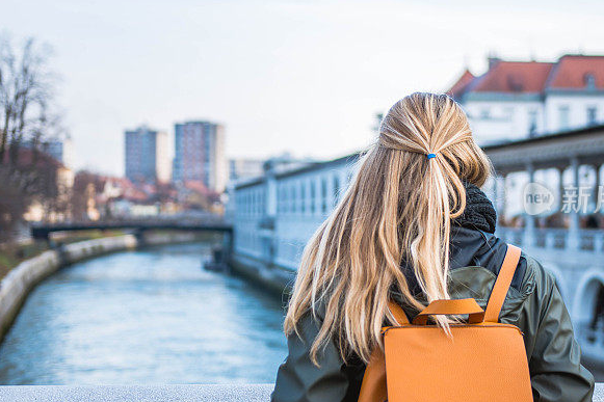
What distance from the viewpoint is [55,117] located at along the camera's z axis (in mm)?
37617

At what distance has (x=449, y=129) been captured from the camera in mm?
1786

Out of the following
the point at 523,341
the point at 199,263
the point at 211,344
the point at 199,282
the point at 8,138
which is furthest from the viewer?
the point at 199,263

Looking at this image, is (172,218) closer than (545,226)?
No

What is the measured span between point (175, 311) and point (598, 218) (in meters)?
20.7

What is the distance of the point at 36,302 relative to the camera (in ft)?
121

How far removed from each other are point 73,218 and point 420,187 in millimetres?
76689

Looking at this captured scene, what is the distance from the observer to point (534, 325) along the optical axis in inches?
67.5

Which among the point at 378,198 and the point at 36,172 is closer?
the point at 378,198

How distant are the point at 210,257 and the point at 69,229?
69.2 feet

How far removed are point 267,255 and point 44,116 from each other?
20.4 metres

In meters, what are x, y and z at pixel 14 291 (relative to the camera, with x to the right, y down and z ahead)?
(-12.74, 4.01, 33.06)

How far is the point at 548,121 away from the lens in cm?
5518

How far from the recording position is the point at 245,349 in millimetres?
25941

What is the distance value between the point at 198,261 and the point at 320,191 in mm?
34586

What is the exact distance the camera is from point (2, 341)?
26.7 m

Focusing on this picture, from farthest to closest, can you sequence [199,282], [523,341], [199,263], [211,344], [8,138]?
[199,263] → [199,282] → [8,138] → [211,344] → [523,341]

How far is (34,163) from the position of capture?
3774 cm

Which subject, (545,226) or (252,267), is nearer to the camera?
(545,226)

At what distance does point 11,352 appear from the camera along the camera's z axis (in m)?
24.9

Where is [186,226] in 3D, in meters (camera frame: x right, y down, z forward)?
(-10.14, 2.29, 64.96)

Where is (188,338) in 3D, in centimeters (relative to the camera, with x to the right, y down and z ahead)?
(-434, 528, 2834)

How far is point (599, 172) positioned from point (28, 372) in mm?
19742
